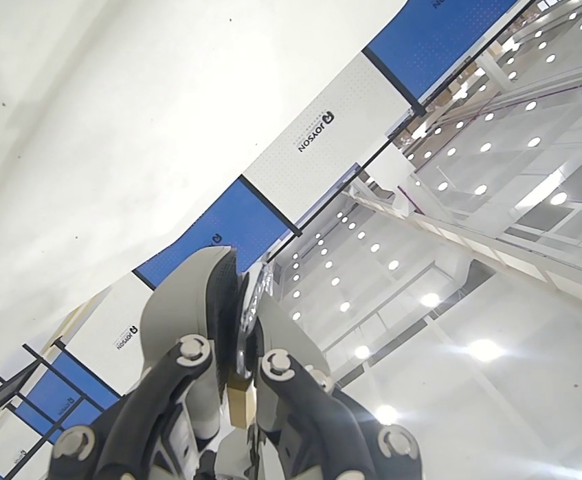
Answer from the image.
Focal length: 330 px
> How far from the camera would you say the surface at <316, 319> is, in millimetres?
Approximately 12422 millimetres
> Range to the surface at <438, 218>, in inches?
Approximately 465.1 inches
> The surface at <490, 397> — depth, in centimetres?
Approximately 733.3 centimetres
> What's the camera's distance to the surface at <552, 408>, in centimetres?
Approximately 647.4 centimetres
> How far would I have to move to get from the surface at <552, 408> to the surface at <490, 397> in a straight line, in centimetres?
Approximately 113.6 centimetres
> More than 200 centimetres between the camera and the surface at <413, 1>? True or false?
True
